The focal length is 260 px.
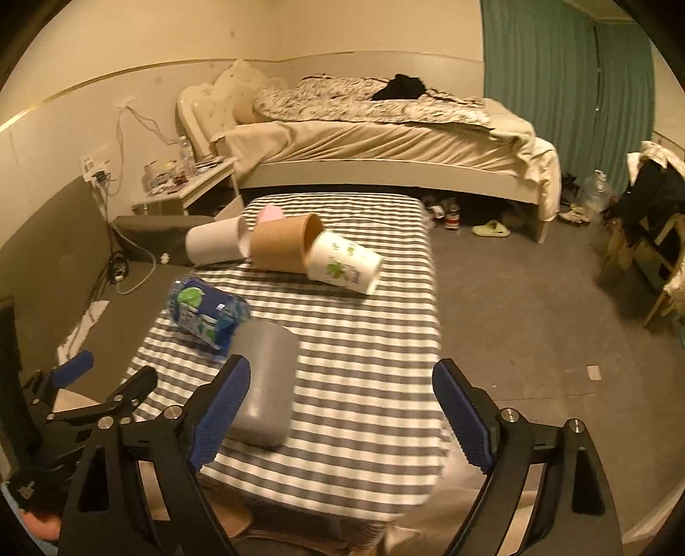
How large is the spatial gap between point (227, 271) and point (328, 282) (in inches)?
7.12

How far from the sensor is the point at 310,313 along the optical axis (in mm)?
333

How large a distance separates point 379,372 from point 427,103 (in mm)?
1617

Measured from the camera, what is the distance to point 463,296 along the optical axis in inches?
40.27

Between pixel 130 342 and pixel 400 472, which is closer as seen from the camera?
pixel 400 472

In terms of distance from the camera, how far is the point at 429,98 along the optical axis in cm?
142.3

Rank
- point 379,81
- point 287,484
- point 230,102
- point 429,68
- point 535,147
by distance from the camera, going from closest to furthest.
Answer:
1. point 287,484
2. point 535,147
3. point 230,102
4. point 379,81
5. point 429,68

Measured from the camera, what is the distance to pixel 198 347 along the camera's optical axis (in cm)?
29.8

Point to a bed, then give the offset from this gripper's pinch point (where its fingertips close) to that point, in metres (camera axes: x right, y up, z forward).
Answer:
(385, 141), offset (0.209, 0.743, 1.005)

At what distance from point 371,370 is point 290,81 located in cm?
296.1

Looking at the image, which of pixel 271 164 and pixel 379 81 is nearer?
pixel 271 164

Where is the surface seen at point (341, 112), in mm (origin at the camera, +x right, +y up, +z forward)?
(-4, 926, 1183)

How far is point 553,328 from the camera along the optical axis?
0.838 m

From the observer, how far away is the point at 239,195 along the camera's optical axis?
1.360 m

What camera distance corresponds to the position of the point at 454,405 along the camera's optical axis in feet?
0.288

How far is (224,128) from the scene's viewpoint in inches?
53.26

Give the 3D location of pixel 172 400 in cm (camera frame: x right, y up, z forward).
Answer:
(-20.0, -13.3, 24.2)

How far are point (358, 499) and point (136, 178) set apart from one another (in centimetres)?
149.4
